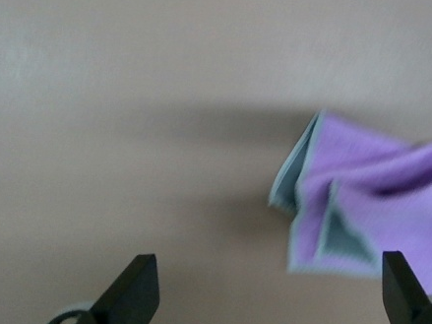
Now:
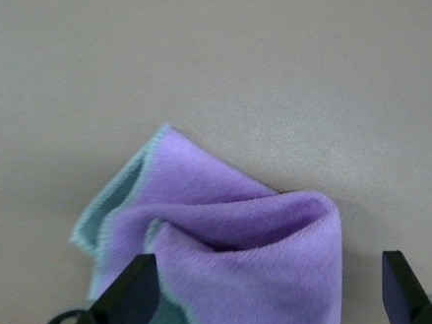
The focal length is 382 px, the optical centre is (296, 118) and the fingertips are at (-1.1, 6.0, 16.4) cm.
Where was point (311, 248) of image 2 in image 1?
out of view
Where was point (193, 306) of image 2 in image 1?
[370, 236]
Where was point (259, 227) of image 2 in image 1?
[408, 173]
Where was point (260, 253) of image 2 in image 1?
[414, 194]
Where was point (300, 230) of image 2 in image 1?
out of view
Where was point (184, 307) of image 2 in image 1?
[363, 237]
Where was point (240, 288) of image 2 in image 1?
[402, 220]
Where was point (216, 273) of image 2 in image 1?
[385, 212]
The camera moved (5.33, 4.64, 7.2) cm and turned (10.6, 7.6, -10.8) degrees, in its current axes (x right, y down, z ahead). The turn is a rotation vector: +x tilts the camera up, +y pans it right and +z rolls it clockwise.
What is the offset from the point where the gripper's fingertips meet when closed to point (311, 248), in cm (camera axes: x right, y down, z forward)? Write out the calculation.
Match in image 1: out of view, so can't triangulate
Depth by eye ≈ 20.4 cm
Right of the camera = (x - centre x) · depth / focal length = (311 - 296) · 20.4 / 382 = 0.8 cm
Down from the camera = (y - centre y) · depth / focal length = (248 - 118) · 20.4 / 382 = 6.9 cm
Offset = (right, down, depth) - fingertips = (0.8, 6.9, 20.4) - (-1.1, 6.0, 16.4) = (1.9, 0.9, 4.0) cm
Is that point where the fingertips would close? no
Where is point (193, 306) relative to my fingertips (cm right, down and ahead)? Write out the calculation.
Match in image 1: (370, 236)
Lens distortion: small
Without the rotation = (370, 236) rotated by (-10.6, -7.6, 10.8) degrees = (291, 325)
Shift in x = 291 - 193 = 98 px
Pixels from centre = 291 - 296 = -5 px
Depth = (focal length · move right - pixels from centre · move ahead) / shift = (382 · 5.33 - (-5) · 7.2) / 98 = (2036.06 - (-36)) / 98 = 2072.06 / 98 = 21.1 cm
Right of the camera = (x - centre x) · depth / focal length = (193 - 296) · 21.1 / 382 = -5.7 cm
Down from the camera = (y - centre y) · depth / focal length = (306 - 118) · 21.1 / 382 = 10.4 cm
Offset = (right, down, depth) - fingertips = (-5.7, 10.4, 21.1) - (-1.1, 6.0, 16.4) = (-4.6, 4.4, 4.7) cm
Is that point where the fingertips would close? no
